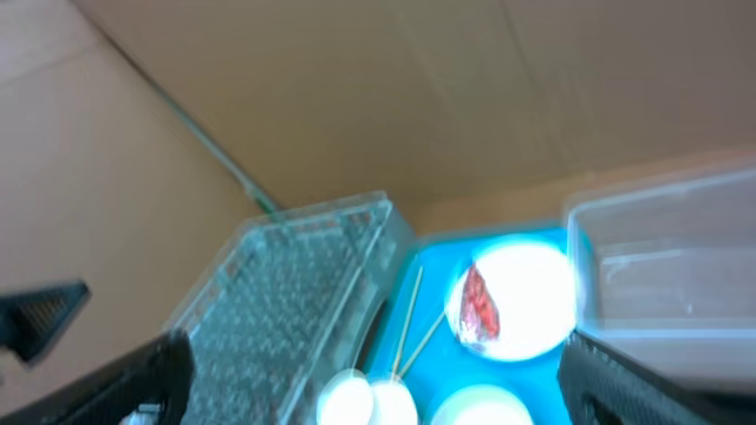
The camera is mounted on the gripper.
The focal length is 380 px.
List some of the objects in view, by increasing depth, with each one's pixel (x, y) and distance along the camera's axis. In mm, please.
clear plastic bin: [666, 270], 455 mm
white plate: [530, 283], 535 mm
metal wire basket: [289, 302], 787 mm

